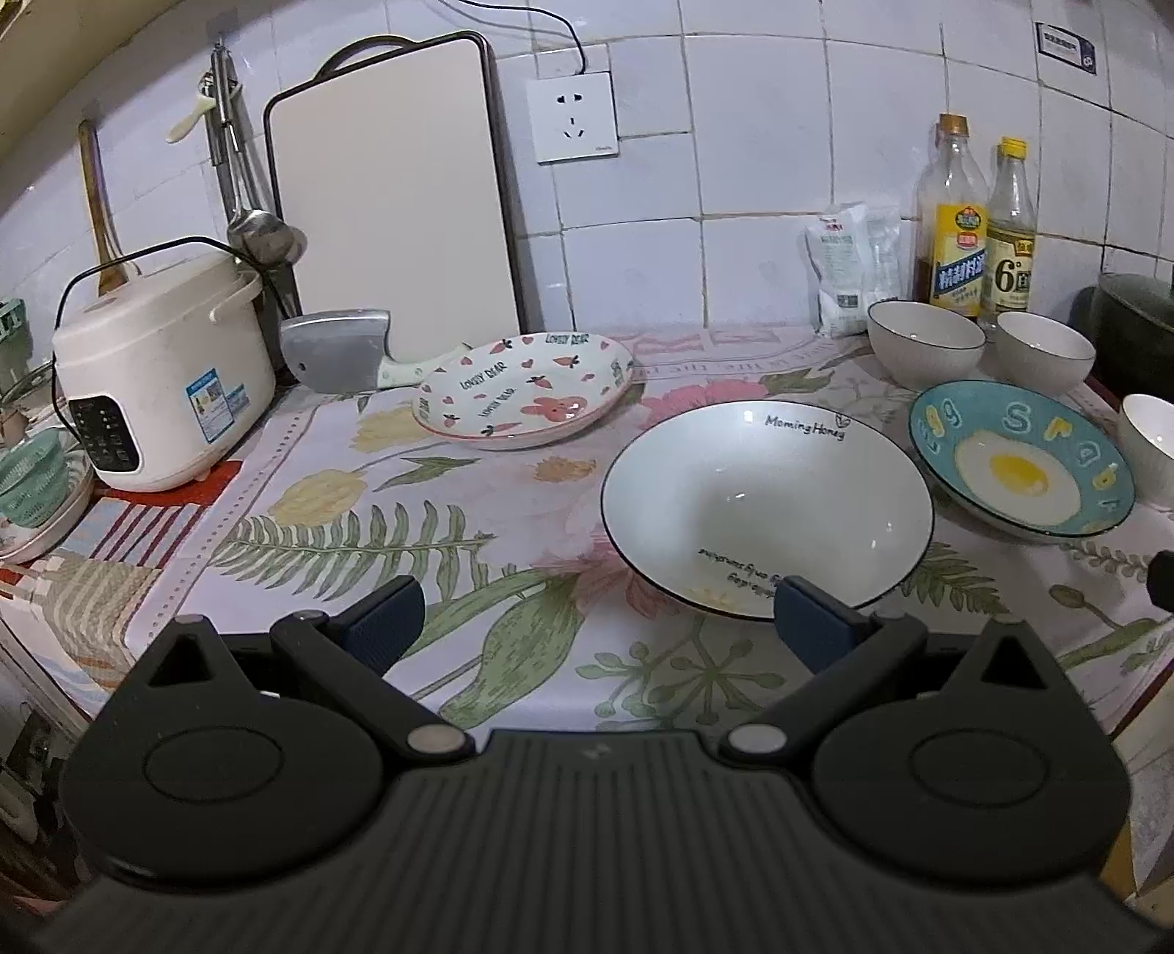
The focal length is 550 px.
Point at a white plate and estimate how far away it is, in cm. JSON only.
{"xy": [731, 498], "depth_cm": 35.7}
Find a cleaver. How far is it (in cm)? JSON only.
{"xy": [336, 352], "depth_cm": 58.5}
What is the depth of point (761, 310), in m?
0.600
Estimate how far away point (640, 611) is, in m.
0.297
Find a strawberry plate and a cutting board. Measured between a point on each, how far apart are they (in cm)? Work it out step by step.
Strawberry plate: pixel (519, 392), depth ≈ 51.9 cm
Cutting board: pixel (385, 153), depth ≈ 49.2 cm
Offset in the image plane ≈ 30.1 cm
Depth offset = 51.9 - 49.2 = 2.7 cm
Distance = √(offset in the image plane² + depth offset²) = √(30.1² + 2.7²) = 30.2 cm
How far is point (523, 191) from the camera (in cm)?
54.3
